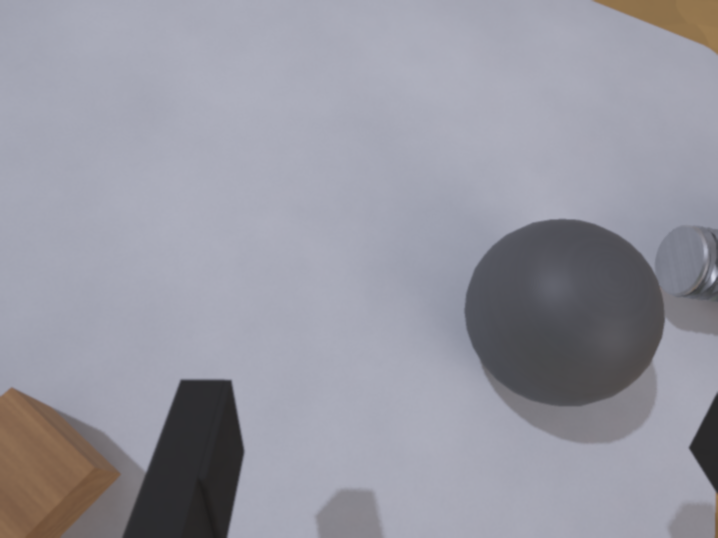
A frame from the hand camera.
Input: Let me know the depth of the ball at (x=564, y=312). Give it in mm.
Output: about 139 millimetres
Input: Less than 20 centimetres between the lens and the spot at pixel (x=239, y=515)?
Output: yes
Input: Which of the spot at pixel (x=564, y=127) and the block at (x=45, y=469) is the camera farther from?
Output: the spot at pixel (x=564, y=127)
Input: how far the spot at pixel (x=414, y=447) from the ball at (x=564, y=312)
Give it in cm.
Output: about 6.5 centimetres
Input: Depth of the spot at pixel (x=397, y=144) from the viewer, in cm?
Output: about 21.6 centimetres
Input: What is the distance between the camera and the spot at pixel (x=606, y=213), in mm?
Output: about 221 millimetres
